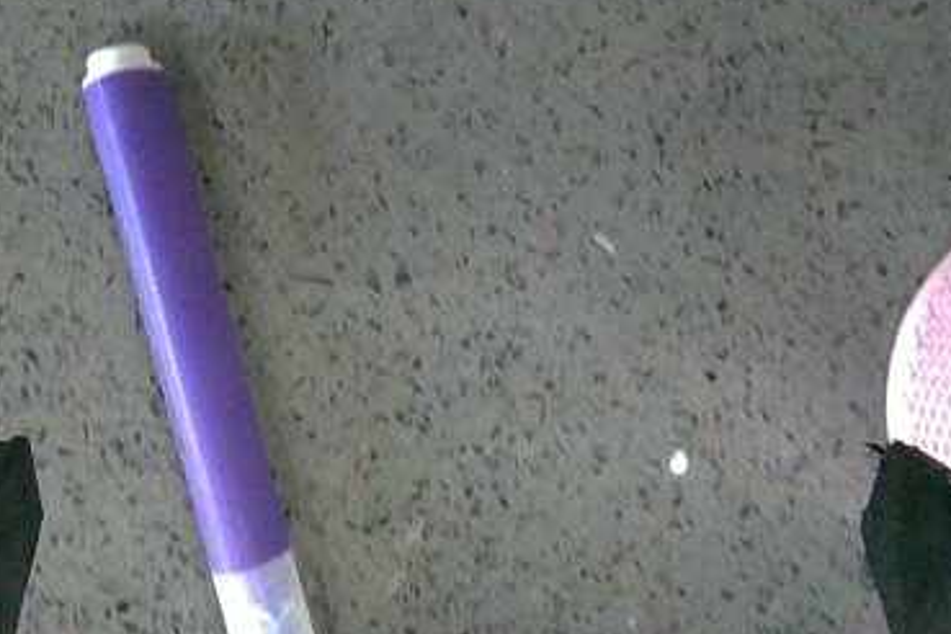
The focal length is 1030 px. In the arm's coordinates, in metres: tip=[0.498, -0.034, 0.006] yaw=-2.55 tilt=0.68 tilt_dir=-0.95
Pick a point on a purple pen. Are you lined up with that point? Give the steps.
Purple pen: pixel (130, 109)
Spot straight below the gripper: (398, 458)
Gap right in the picture ≈ -0.049 m
Gap up in the picture ≈ 0.061 m
Picture right, in the arm's axes = (cos(yaw), sin(yaw)) = (cos(-2.55), sin(-2.55)) = (-0.830, -0.558)
Picture up, in the arm's axes = (-sin(yaw), cos(yaw)) = (0.558, -0.830)
Move = gap right × picture right + gap up × picture up = -0.049 × (-0.830, -0.558) + 0.061 × (0.558, -0.830) = (0.075, -0.023) m
Target = tip + move = (0.498, -0.034) + (0.075, -0.023) = (0.573, -0.057) m
Distance to move = √(0.075² + (-0.023)²) = 0.078 m
Lined up (within 0.02 m)? 0.078 ≥ 0.02, so no
